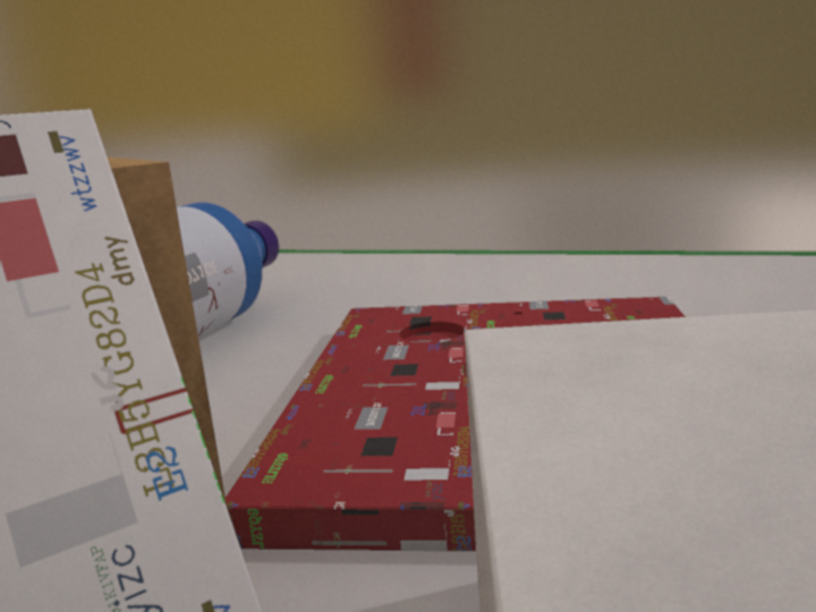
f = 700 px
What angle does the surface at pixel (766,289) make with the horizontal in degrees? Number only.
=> 0
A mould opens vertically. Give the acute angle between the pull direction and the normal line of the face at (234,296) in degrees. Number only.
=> 70
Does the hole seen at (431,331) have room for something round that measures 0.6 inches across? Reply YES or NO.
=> YES
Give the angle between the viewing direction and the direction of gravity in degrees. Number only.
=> 74
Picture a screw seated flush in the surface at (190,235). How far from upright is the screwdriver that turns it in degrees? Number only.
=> 45
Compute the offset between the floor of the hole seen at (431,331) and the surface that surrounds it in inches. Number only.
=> 0.2
